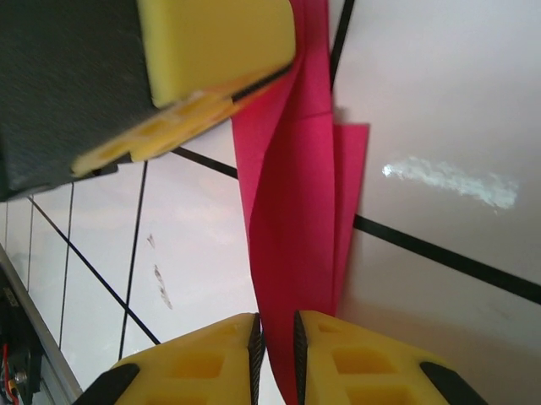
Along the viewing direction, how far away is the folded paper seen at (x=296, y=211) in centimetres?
10.1

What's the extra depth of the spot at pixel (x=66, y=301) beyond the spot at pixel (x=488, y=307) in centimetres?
19.0

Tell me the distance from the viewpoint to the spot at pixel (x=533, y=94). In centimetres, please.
6.9

